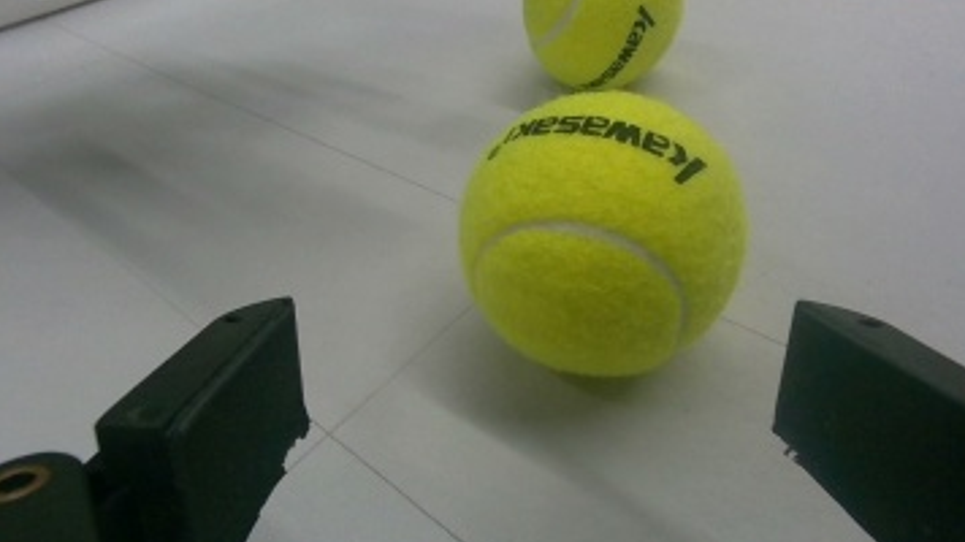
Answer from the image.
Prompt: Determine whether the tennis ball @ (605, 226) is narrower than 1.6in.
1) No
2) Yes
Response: 1

